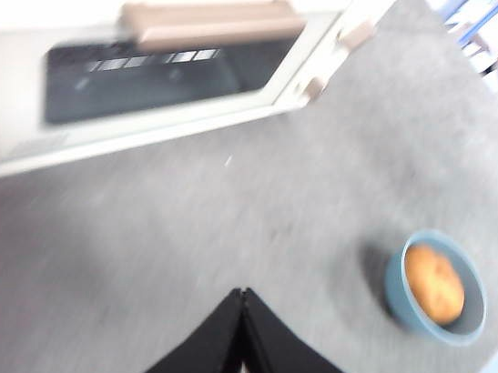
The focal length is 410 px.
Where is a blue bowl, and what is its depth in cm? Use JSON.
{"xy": [464, 329], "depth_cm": 45.7}
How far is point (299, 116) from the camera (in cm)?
55.4
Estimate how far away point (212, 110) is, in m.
0.432
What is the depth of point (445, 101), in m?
0.728
